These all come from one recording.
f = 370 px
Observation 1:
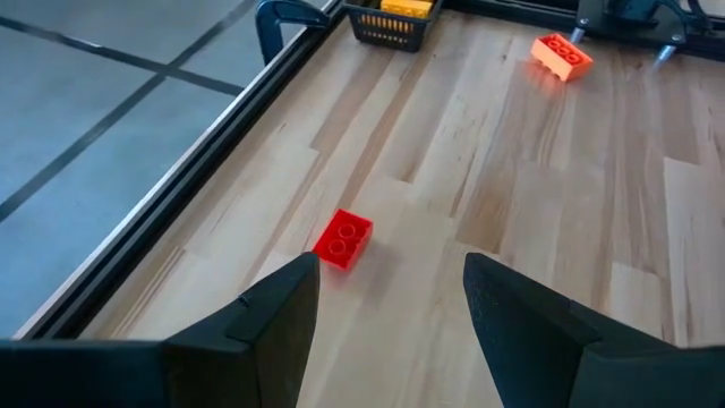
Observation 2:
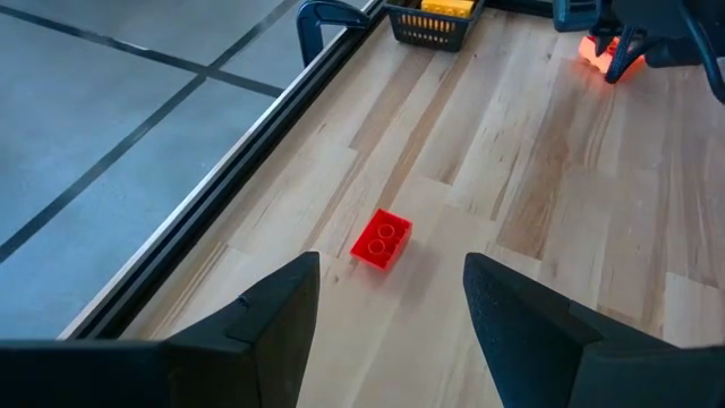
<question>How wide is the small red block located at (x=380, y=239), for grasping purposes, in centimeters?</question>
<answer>about 3.5 centimeters</answer>
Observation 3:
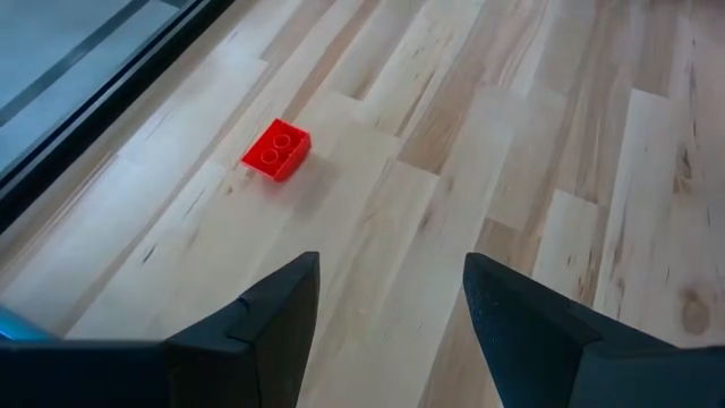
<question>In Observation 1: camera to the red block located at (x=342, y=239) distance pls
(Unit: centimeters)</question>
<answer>about 29.3 centimeters</answer>
